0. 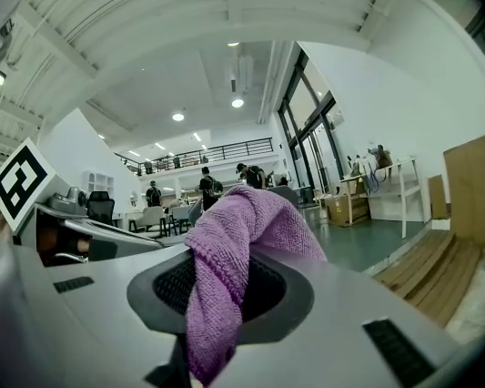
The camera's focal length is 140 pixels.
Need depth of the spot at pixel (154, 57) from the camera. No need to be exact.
2.3 m.
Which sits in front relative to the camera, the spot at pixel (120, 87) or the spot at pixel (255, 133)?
The spot at pixel (120, 87).
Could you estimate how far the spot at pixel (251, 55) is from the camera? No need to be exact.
3.1 m.
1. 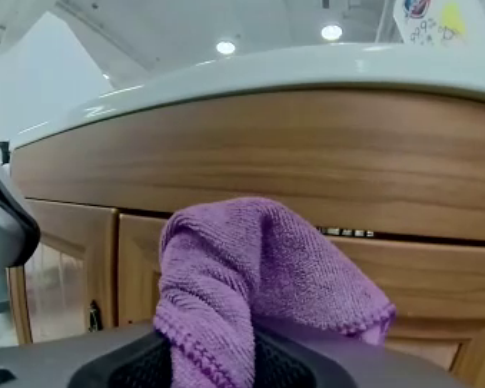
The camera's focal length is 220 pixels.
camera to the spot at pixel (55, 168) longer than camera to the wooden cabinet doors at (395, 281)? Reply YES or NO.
YES.
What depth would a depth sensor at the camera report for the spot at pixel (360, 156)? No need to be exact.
0.1 m.
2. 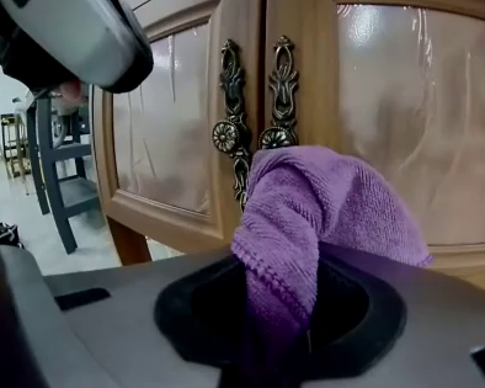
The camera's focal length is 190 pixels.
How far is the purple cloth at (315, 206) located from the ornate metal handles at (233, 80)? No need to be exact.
0.1 m.
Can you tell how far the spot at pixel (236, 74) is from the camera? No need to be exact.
0.1 m.
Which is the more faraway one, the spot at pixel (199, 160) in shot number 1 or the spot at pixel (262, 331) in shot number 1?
The spot at pixel (199, 160) in shot number 1.
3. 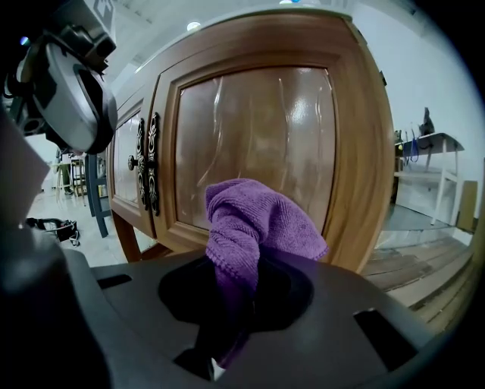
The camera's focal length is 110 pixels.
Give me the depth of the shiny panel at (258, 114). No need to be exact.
0.1 m.
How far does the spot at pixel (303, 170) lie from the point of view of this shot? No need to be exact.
0.1 m.
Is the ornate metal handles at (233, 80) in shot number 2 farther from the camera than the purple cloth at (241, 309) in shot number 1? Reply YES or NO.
YES.
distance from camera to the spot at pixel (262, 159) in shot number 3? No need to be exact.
0.1 m.
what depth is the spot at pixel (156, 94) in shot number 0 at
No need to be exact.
3.7 m.
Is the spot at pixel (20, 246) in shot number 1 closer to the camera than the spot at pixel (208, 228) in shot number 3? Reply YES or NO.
YES.
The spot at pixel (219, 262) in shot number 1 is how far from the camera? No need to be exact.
0.1 m.
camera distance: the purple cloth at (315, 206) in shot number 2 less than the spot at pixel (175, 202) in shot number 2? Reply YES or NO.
YES.
